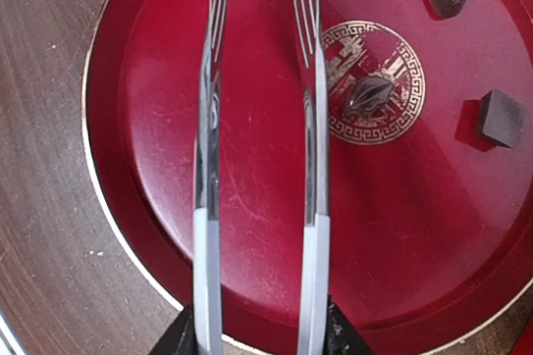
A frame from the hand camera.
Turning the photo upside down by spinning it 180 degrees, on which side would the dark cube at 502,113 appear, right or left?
left

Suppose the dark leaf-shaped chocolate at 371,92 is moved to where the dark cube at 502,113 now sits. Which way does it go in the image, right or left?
right

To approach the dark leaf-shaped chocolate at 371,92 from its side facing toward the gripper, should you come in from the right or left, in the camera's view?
left

